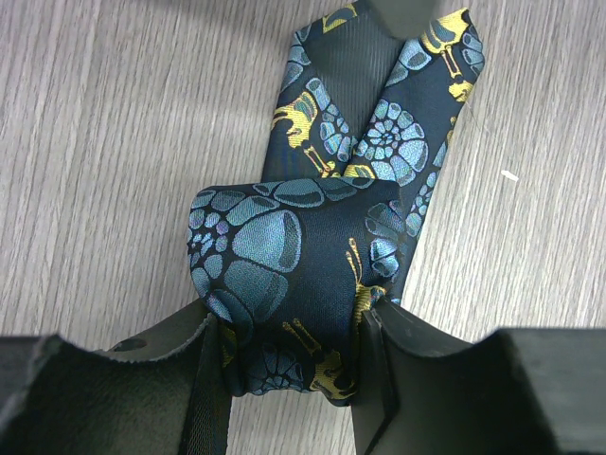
Checking: how far is the point at column 359, row 373 from my camera right now? (Unit: inches) Answer in JSON.
=> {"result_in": 4.4}
Checking: how far is the point at column 366, row 245 from my camera right now? (Unit: inches) Answer in JSON.
=> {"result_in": 3.8}
Checking: how far is the point at column 244, row 387 from my camera right now? (Unit: inches) Answer in JSON.
=> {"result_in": 4.1}
Checking: how far is the point at column 224, row 397 from my camera right now? (Unit: inches) Answer in JSON.
=> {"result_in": 4.3}
Checking: how far is the point at column 449, row 35 from my camera right now? (Unit: inches) Answer in JSON.
=> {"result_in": 6.1}
Checking: how far is the point at column 344, row 43 from my camera right now? (Unit: inches) Answer in JSON.
=> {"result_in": 6.1}
The point at column 244, row 387 is how far from the point at column 366, row 245? (Unit: inches) Answer in JSON.
=> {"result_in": 2.0}
the point at column 318, row 117 further than 2.9 inches from cam
Answer in JSON.
=> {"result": true}
